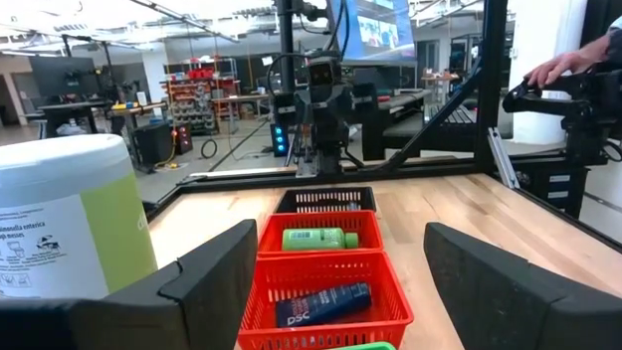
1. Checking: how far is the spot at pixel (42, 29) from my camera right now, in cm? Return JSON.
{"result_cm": 349.6}
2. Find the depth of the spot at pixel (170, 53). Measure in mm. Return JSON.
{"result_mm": 3670}
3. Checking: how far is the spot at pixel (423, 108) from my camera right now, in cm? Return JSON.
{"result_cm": 102.1}
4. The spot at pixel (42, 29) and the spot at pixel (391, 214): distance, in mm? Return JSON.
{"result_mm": 4597}
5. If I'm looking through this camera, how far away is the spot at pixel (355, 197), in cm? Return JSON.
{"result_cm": 50.6}
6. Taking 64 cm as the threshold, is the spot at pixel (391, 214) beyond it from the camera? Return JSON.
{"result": false}
